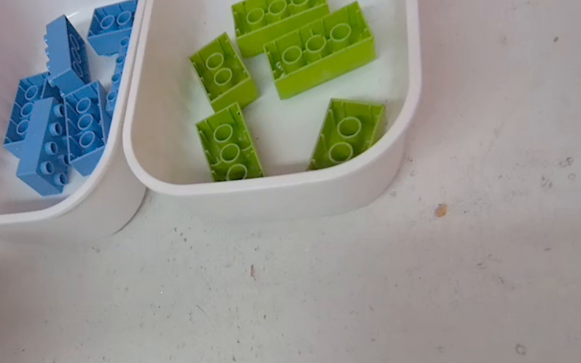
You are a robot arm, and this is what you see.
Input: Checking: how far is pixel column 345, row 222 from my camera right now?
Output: It's roughly 29.8 centimetres from the lens.
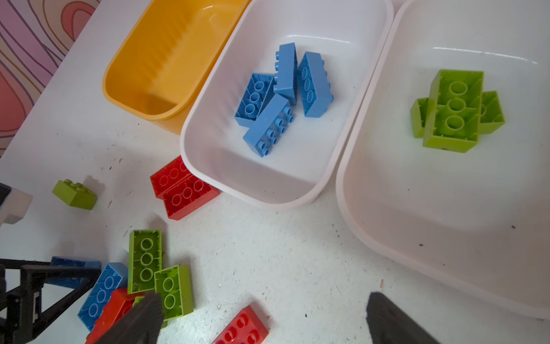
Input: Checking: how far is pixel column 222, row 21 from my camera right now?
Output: It's roughly 37.0 centimetres from the lens.
